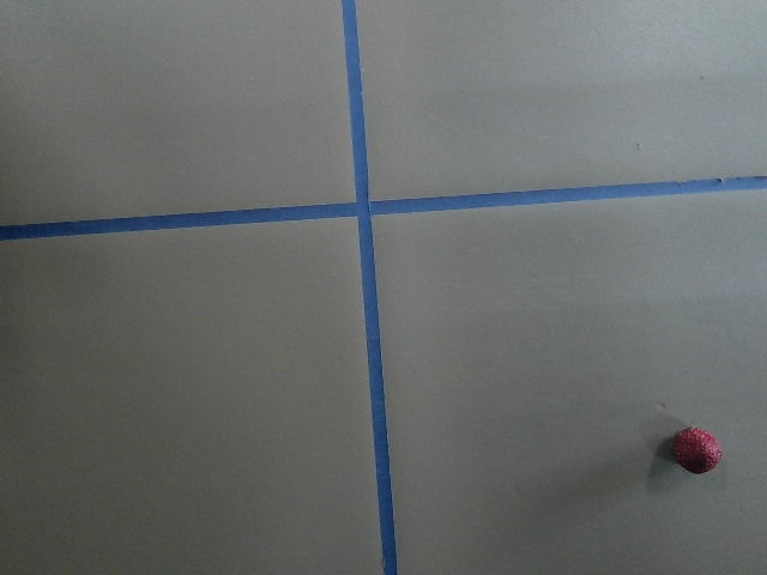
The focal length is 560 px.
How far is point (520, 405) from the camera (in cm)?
40.1
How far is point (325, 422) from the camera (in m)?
0.40
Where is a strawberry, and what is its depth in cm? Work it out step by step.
Pixel: (696, 448)
Edges: (684, 468), (707, 433)
Span in pixels = √((707 - 684)² + (468 - 433)²) = 42 px
True span ≈ 2.9 cm
Depth = focal length · true span / span in pixels = 560 · 2.9 / 42 = 38.7 cm
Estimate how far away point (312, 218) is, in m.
0.40
